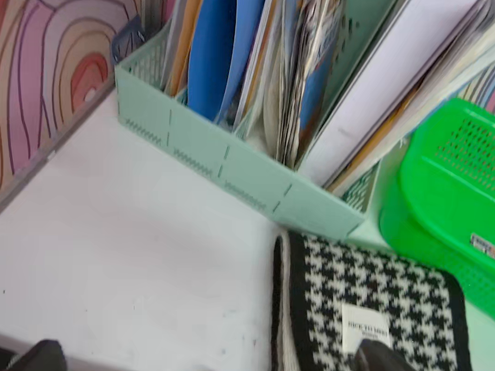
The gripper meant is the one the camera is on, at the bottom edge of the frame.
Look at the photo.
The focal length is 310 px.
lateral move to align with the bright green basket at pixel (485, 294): right: 32.1 cm
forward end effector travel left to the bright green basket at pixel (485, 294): 20.2 cm
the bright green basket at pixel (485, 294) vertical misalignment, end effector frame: down: 18.1 cm
